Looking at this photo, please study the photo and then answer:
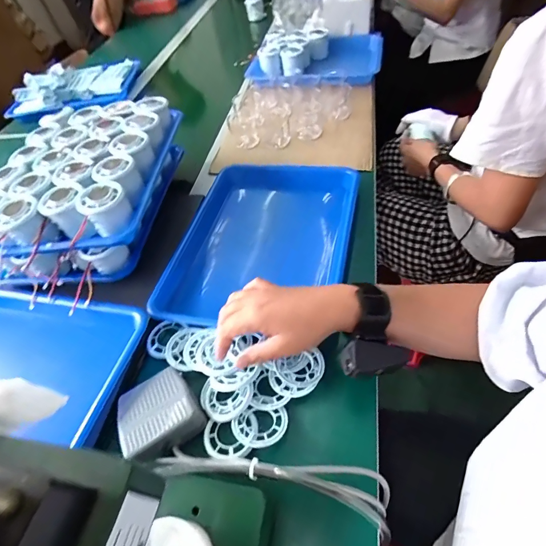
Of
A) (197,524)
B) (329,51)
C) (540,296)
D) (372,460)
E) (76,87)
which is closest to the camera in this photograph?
(197,524)

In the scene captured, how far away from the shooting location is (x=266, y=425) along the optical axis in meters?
0.37

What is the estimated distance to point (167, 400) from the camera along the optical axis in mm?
381

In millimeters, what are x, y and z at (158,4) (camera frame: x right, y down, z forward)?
(-466, -1106, 1473)

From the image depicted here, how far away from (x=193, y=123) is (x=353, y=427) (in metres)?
2.06

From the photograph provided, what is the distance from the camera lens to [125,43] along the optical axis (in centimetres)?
152.9

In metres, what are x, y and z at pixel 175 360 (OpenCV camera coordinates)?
(-0.117, 0.106, 0.427)

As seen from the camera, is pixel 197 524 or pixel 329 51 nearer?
pixel 197 524

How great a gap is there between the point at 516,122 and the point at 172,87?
1836 millimetres

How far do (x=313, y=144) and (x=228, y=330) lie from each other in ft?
1.64

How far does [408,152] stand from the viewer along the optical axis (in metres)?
0.76

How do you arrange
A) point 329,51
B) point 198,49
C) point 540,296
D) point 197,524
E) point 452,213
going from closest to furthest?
point 197,524 → point 540,296 → point 452,213 → point 329,51 → point 198,49

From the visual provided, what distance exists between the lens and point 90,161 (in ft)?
1.70

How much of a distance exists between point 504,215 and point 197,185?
0.55 meters

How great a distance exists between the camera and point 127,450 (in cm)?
34.9

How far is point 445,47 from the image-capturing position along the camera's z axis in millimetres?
1288

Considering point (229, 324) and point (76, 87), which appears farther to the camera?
point (76, 87)

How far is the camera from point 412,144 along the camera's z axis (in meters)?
0.76

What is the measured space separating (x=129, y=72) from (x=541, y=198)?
42.94 inches

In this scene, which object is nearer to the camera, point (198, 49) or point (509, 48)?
point (509, 48)

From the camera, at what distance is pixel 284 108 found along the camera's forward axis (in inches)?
31.39

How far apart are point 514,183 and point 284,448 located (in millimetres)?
485

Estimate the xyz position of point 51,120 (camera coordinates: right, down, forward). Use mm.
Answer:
(-378, -261, 625)
